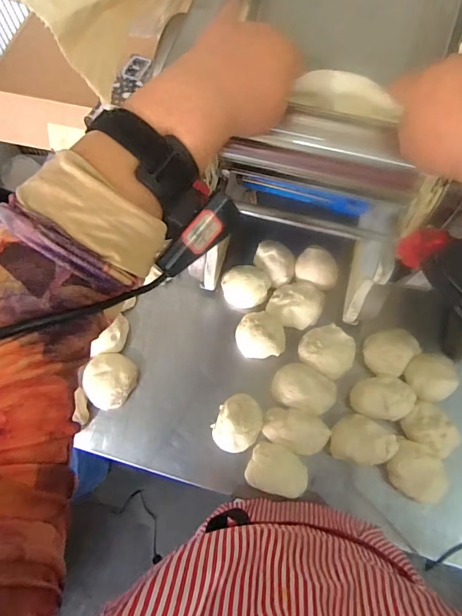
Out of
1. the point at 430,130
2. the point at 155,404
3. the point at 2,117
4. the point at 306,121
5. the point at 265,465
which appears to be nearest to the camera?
the point at 430,130

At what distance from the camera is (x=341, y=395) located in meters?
0.60

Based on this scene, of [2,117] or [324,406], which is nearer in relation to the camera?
[324,406]

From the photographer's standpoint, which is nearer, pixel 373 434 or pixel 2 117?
pixel 373 434

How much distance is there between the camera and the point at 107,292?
0.24 m

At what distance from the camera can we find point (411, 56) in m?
0.37

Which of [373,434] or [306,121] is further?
[373,434]

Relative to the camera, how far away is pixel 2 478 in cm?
18.7

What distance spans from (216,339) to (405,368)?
0.920ft

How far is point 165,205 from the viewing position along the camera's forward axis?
9.75 inches

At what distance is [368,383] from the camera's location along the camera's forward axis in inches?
22.61

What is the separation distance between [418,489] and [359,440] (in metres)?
0.09

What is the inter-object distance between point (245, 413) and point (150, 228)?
36.6 centimetres

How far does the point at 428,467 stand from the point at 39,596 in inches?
19.00

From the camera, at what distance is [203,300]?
2.100ft

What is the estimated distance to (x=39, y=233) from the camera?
0.689 feet

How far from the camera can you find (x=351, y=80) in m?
0.35

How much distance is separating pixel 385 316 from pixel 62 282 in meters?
0.55

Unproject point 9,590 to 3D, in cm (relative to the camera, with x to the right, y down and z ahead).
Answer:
(-9.4, 12.0, 17.1)

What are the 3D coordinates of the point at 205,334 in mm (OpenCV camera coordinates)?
(-40, 41, 629)

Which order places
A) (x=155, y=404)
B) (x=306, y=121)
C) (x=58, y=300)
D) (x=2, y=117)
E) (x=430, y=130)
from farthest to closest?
1. (x=2, y=117)
2. (x=155, y=404)
3. (x=306, y=121)
4. (x=430, y=130)
5. (x=58, y=300)

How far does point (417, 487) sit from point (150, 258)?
470 mm

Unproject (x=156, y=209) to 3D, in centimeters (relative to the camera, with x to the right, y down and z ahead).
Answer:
(-4.4, -5.8, 24.0)
